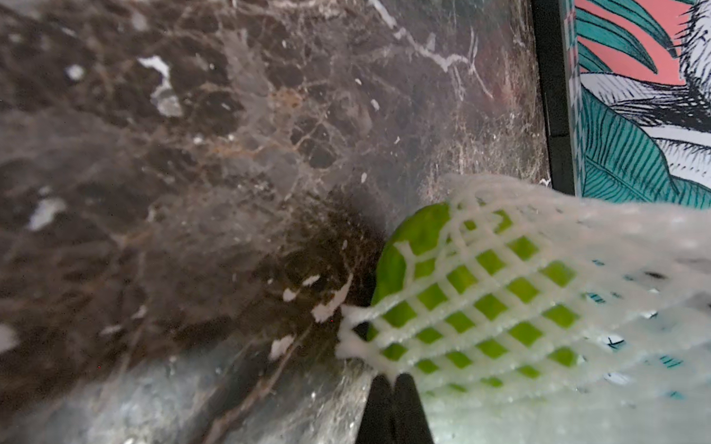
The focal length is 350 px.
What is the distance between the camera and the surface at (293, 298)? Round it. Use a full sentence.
The picture puts the surface at (293, 298) at a depth of 0.11m.

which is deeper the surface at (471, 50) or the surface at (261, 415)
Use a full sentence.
Checking the surface at (471, 50) against the surface at (261, 415), the farther from the camera turns out to be the surface at (471, 50).

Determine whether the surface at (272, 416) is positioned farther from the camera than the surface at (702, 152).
No

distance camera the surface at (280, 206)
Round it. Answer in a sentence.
The camera's distance to the surface at (280, 206) comes out to 0.11m.

